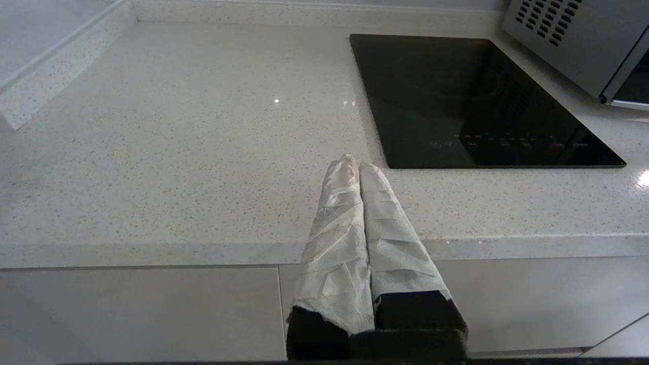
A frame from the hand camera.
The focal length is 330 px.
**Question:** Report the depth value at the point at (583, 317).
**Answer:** 45.2 centimeters

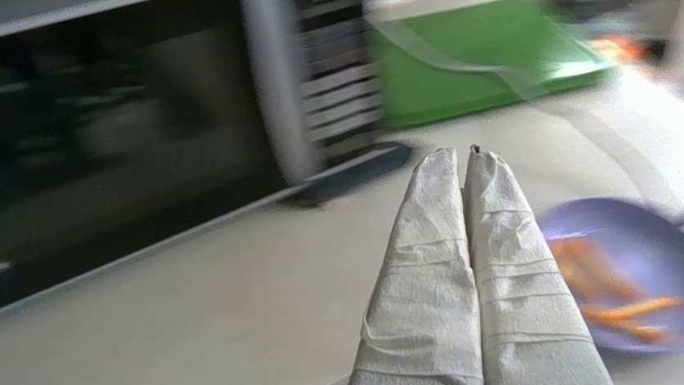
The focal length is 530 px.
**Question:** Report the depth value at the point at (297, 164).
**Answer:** 58.5 centimeters

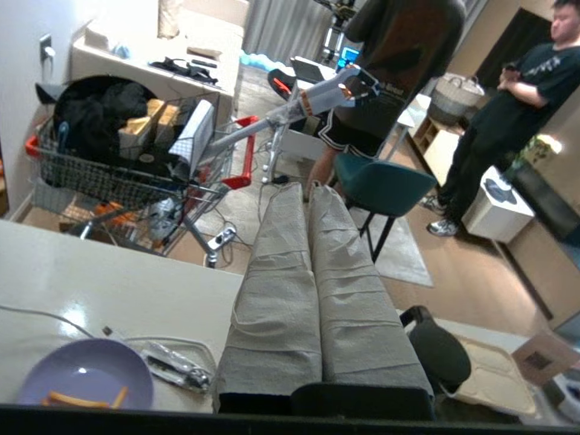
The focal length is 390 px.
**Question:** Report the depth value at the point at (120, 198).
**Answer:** 124.9 centimeters

